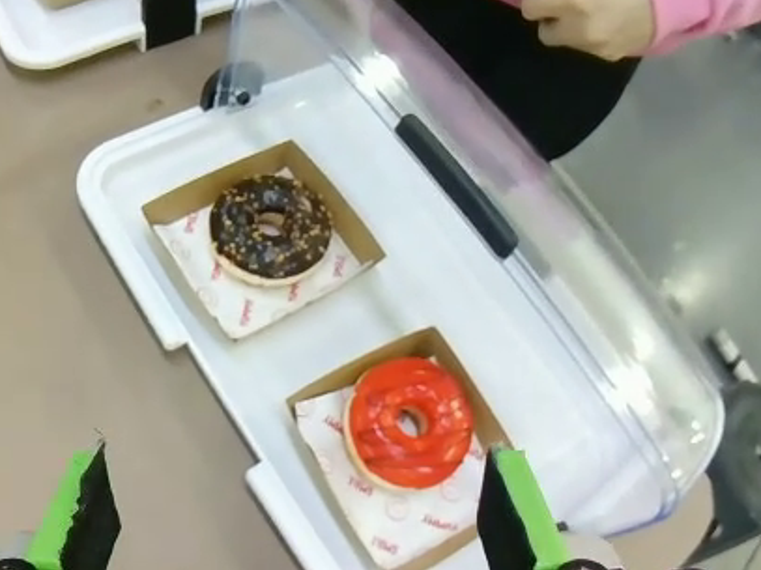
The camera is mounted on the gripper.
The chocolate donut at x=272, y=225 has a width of 3.6 in.
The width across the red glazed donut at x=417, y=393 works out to 3.5 in.
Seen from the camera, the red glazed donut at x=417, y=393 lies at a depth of 17.8 in.
